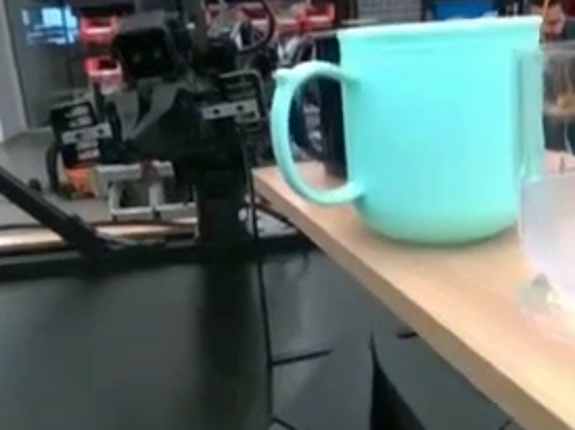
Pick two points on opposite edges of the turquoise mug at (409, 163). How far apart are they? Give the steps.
Real size ≈ 8.6 cm
Edges: (401, 26), (414, 240)
Size in pixels = √((414 − 401)² + (240 − 26)²) = 214 px
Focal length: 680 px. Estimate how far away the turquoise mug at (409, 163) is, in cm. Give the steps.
Depth = focal length × real size ÷ size in pixels = 680 × 8.6 ÷ 214 = 27.3 cm
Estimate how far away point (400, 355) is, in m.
0.096
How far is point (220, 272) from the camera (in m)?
0.720
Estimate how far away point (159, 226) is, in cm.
77.8
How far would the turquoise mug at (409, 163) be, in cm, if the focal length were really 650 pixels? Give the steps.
Depth = focal length × real size ÷ size in pixels = 650 × 8.6 ÷ 214 = 26.1 cm
